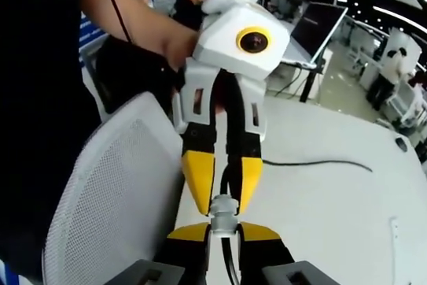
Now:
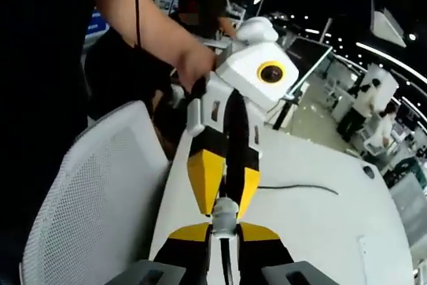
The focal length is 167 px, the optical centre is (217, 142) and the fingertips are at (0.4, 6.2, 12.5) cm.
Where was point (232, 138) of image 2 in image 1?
[231, 121]
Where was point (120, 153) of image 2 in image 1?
[134, 147]
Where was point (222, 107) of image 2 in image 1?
[206, 94]
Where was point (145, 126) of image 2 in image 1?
[157, 115]
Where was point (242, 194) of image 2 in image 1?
[242, 189]
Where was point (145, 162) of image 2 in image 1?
[163, 151]
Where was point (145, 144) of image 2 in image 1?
[160, 133]
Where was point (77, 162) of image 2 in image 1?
[90, 163]
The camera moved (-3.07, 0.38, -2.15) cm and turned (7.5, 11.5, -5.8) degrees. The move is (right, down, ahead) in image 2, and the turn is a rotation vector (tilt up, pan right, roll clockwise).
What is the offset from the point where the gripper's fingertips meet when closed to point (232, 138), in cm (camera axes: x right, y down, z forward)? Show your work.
Match in image 1: (231, 121)
Lens distortion: small
With the camera's turn undone = (231, 121) rotated by (-7.5, -11.5, 5.8) degrees = (198, 143)
Disparity in x = 198 − 232 = -34 px
Pixels from centre = 198 − 217 = -19 px
Depth = (focal length × move right − pixels from centre × move ahead) ÷ disparity = (167 × (-3.07) − (-19) × (-2.15)) ÷ (-34) = (-512.69 − 40.85) ÷ (-34) = -553.54 ÷ (-34) = 16.3 cm
Right of the camera = (x − centre x) × depth ÷ focal length = (232 − 217) × 16.3 ÷ 167 = 1.5 cm
Down from the camera = (y − centre y) × depth ÷ focal length = (138 − 142) × 16.3 ÷ 167 = -0.4 cm
Offset = (right, down, depth) − fingertips = (1.5, -0.4, 16.3) − (0.4, 6.2, 12.5) = (1.1, -6.6, 3.8) cm
If I closed now, would that point be between the fingertips? no
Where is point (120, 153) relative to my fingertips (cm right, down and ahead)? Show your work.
Match in image 1: (134, 147)
Lens distortion: too large to triangulate
Estimated depth ≈ 25.5 cm
Right of the camera ≈ -16.9 cm
Down from the camera ≈ 1.9 cm
Offset = (right, down, depth) − fingertips = (-16.9, 1.9, 25.5) − (0.4, 6.2, 12.5) = (-17.3, -4.3, 13.0) cm
If I closed now, would that point be between the fingertips? no
